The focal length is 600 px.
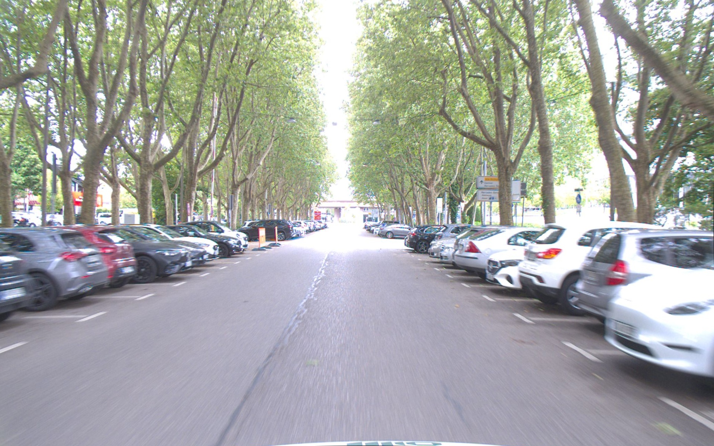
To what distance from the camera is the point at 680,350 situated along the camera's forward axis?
220 inches

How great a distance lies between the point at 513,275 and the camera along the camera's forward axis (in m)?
12.9

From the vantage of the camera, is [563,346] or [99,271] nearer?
[563,346]

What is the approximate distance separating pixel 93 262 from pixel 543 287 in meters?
8.32

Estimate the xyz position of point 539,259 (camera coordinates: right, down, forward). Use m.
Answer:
(3.24, 0.70, 11.04)

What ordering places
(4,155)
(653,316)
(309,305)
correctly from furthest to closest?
(4,155), (309,305), (653,316)

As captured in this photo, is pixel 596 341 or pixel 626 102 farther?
pixel 626 102

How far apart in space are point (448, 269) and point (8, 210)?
75.8 feet

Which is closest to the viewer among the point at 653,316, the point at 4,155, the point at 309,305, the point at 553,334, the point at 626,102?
the point at 653,316

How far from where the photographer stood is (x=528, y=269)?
11.3m

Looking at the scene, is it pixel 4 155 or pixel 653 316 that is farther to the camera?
pixel 4 155

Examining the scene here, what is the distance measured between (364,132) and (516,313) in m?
55.5

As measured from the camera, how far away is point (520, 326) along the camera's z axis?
8.80 m

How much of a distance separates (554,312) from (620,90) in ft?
79.3

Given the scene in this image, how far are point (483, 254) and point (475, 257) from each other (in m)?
0.22

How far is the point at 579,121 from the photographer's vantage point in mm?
51478

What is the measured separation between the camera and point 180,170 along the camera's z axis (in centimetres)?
6245

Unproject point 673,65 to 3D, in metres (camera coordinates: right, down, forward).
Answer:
(6.81, -3.21, 13.17)

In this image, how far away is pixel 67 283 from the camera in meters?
10.4

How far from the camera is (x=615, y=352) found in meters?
7.12

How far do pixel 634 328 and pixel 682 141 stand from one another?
27522 millimetres

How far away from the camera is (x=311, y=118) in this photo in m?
52.1

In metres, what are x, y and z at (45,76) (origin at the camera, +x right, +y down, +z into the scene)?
(-9.04, -3.89, 17.08)
